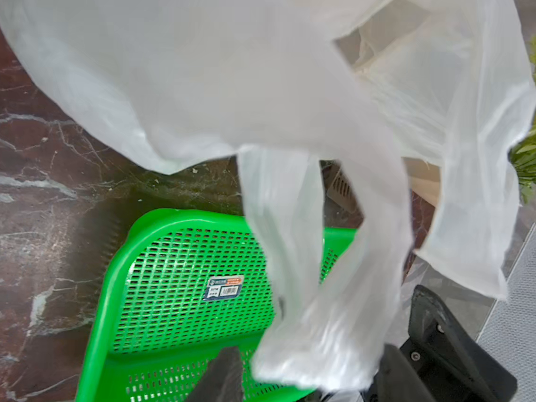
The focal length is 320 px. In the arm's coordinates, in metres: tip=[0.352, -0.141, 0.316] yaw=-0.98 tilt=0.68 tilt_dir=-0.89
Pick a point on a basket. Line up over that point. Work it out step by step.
Basket: pixel (175, 273)
Going straight down, the gripper lands at: (113, 136)
Gap right in the picture ≈ 0.031 m
Gap up in the picture ≈ -0.170 m
Picture right, in the arm's axes = (cos(yaw), sin(yaw)) = (cos(-0.98), sin(-0.98)) = (0.557, -0.830)
Picture up, in the arm's axes = (-sin(yaw), cos(yaw)) = (0.830, 0.557)
Move = gap right × picture right + gap up × picture up = 0.031 × (0.557, -0.830) + (-0.170) × (0.830, 0.557) = (-0.124, -0.120) m
Target = tip + move = (0.352, -0.141) + (-0.124, -0.120) = (0.228, -0.261) m
Length of the move = √((-0.124)² + (-0.120)²) = 0.173 m
Lined up already (within 0.02 m)? 0.173 ≥ 0.02, so no
